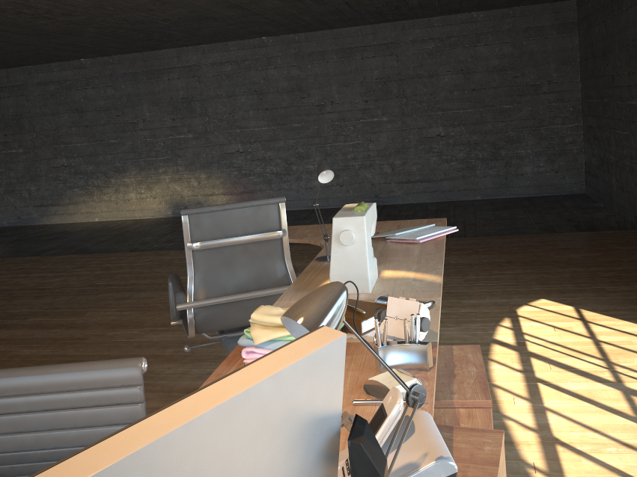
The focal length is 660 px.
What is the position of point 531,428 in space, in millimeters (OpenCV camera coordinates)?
(861, 768, 2782)

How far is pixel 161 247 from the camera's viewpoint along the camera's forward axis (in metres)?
7.86

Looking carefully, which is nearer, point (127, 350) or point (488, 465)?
point (488, 465)

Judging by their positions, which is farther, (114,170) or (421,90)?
(114,170)

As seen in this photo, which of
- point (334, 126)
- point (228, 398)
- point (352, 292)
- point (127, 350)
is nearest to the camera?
point (228, 398)

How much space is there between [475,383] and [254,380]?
139cm

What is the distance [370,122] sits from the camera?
9449 millimetres

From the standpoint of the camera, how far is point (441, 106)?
30.2ft

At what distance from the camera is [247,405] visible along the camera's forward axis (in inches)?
23.4

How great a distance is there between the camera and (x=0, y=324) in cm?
493

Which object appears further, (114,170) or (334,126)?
(114,170)

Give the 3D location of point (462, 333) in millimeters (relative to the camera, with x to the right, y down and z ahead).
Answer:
(833, 549, 3922)

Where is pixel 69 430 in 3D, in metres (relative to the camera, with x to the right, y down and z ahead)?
(-0.54, 0.41, 1.46)

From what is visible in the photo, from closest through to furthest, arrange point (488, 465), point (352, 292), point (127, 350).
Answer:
point (488, 465) → point (352, 292) → point (127, 350)

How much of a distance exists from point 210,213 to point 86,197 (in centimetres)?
858

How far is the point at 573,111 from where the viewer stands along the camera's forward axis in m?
8.89

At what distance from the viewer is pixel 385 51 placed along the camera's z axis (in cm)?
920

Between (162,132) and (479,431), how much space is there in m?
9.19

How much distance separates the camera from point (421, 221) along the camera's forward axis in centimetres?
347

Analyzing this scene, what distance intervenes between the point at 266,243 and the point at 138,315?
2.40 metres

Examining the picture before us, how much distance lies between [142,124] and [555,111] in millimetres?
6091

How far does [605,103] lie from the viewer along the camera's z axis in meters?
7.43

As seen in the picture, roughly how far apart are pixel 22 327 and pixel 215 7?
3.66 meters
